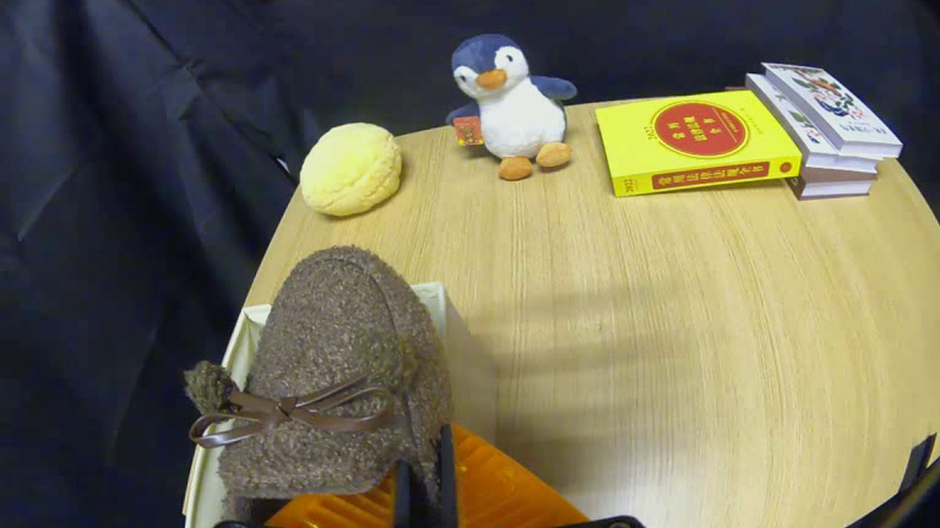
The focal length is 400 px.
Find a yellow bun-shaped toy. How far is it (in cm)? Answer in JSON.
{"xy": [348, 179], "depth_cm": 54.7}
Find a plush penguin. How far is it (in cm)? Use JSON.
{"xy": [512, 96], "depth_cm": 46.9}
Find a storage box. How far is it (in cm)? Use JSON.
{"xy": [468, 393], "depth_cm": 27.6}
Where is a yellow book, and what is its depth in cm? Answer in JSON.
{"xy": [691, 139], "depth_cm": 40.3}
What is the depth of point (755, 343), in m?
0.289
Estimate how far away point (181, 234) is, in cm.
86.2
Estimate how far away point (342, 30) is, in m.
0.628
